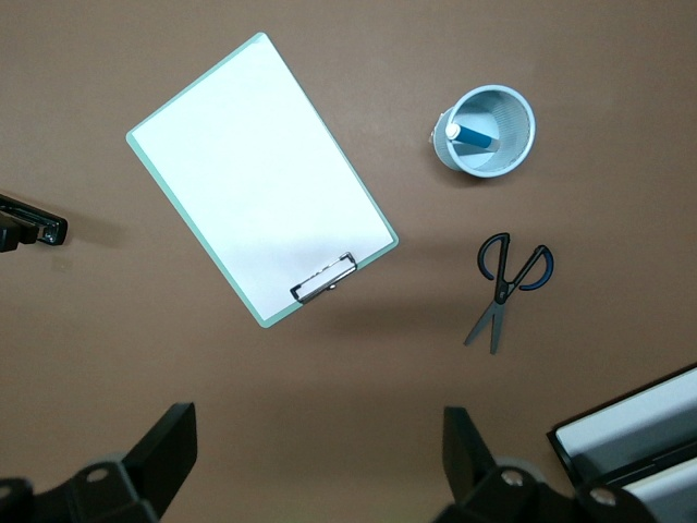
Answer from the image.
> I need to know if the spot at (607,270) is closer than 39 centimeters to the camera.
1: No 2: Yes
1
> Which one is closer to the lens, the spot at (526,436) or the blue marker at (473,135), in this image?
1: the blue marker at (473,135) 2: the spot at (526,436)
1
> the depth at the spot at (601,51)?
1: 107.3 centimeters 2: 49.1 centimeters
2
